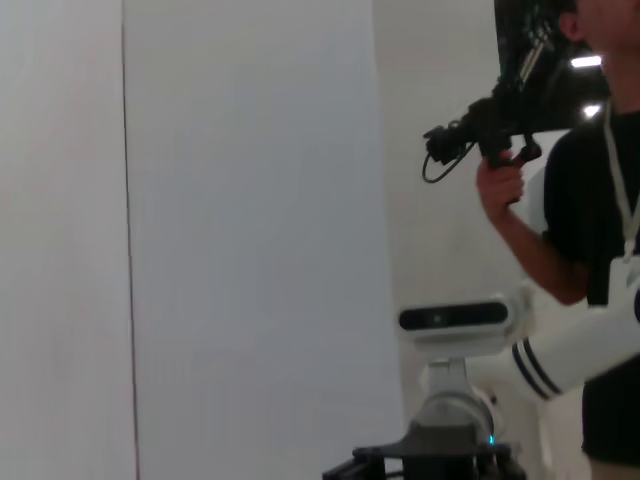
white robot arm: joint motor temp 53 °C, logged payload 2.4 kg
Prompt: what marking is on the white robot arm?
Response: dark stripes around it

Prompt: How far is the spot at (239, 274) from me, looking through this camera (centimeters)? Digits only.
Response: 86.5

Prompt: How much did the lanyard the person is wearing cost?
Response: can't tell from the photo

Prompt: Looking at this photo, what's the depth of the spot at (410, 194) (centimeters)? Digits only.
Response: 167.4

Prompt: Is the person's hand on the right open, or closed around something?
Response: It's closed around the handle of a black device.

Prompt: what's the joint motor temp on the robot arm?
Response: The joint motor temp is 53 °C.

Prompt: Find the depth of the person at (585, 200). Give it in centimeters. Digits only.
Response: 98.3

